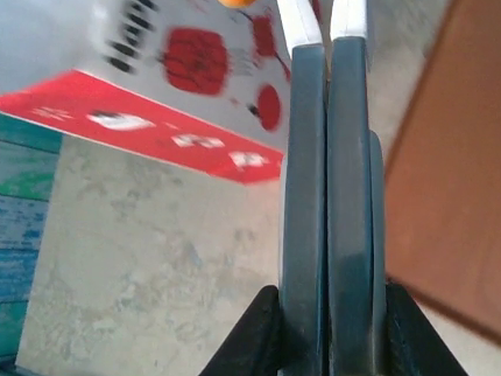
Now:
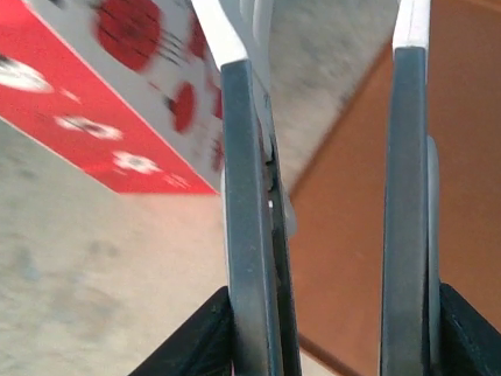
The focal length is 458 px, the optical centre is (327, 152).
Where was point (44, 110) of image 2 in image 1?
[162, 137]
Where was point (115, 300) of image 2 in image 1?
[263, 276]
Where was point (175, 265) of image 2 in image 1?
hidden
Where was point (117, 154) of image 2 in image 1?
[231, 155]
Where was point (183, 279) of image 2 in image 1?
hidden
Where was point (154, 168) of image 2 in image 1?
[264, 161]
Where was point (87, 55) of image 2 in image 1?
[168, 100]
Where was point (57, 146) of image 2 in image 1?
[183, 162]
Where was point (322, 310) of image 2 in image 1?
[437, 265]
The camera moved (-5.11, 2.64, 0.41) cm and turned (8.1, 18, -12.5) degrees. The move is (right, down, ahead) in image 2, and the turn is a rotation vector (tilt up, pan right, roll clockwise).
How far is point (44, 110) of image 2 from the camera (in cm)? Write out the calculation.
Same point in image 1: (162, 137)
Lens distortion: small
Without the rotation = (162, 137) rotated by (-8.1, -18, 12.5) degrees = (-26, 145)
Disparity in x = -26 - 44 = -70 px
Pixels from centre = -26 - 327 = -353 px
Depth = (focal length · move right - pixels from centre · move ahead) / disparity = (458 · (-5.11) - (-353) · 0.41) / (-70) = (-2340.38 - (-144.73)) / (-70) = -2195.65 / (-70) = 31.4 cm
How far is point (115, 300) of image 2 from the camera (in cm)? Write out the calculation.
Same point in image 1: (263, 276)
Lens distortion: small
Without the rotation = (263, 276) rotated by (-8.1, -18, 12.5) degrees = (58, 330)
Disparity in x = 58 - 115 = -57 px
Pixels from centre = 58 - 327 = -269 px
Depth = (focal length · move right - pixels from centre · move ahead) / disparity = (458 · (-5.11) - (-269) · 0.41) / (-57) = (-2340.38 - (-110.29)) / (-57) = -2230.09 / (-57) = 39.1 cm
